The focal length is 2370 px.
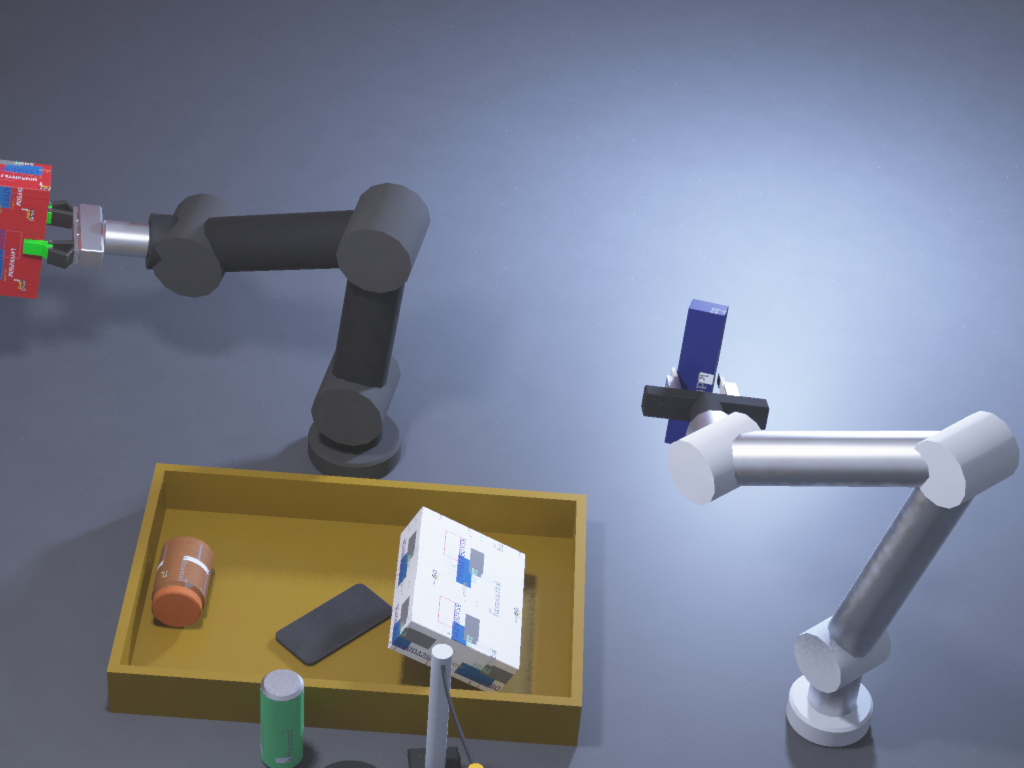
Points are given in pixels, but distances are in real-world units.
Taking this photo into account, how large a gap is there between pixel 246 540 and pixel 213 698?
33.6 cm

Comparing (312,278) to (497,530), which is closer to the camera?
(497,530)

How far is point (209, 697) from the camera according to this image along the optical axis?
300.6 cm

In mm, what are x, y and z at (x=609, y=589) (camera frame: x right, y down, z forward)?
(134, 283, 3263)

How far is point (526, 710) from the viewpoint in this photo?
299.8 centimetres

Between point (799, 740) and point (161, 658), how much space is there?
2.751ft

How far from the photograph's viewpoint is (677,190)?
4.024m

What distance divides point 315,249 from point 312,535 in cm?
40.4

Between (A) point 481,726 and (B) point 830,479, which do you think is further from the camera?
(A) point 481,726

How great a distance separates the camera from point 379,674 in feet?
10.197

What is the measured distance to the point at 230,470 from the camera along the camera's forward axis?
329.1 cm

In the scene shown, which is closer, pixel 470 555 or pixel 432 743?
pixel 432 743

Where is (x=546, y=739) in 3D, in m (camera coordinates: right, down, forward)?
(0.044, 0.455, 3.030)

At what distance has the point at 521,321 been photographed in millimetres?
3716

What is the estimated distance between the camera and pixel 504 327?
3.702 metres

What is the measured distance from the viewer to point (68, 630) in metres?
3.138

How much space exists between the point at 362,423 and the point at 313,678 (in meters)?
0.411
